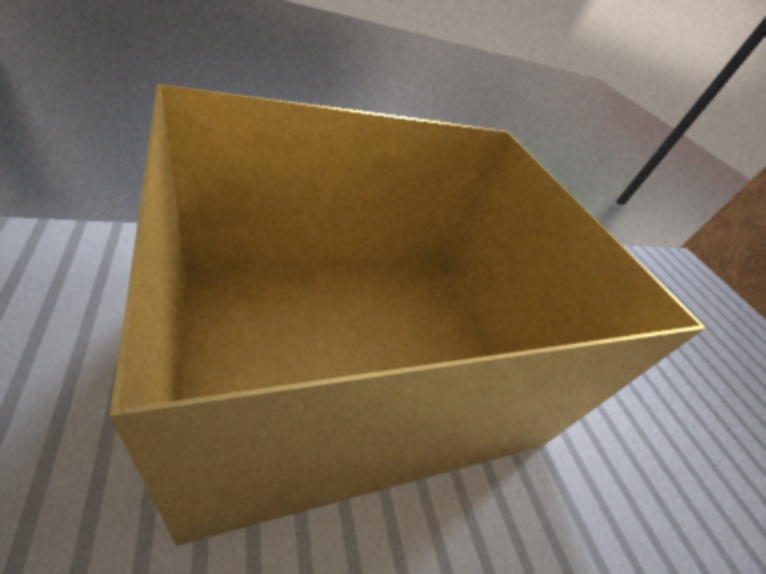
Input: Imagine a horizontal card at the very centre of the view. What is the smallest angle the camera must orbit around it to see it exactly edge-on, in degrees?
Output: 44 deg.
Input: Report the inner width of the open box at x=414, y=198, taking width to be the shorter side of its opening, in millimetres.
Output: 251 mm.
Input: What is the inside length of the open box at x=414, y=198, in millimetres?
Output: 313 mm.
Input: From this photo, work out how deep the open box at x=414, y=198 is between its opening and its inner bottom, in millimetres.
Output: 189 mm.
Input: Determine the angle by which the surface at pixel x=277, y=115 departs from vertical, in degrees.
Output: 0 deg.
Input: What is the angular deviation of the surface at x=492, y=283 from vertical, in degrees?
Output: 0 deg.
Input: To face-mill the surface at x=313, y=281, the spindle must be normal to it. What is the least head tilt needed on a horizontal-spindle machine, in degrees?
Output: 90 deg.
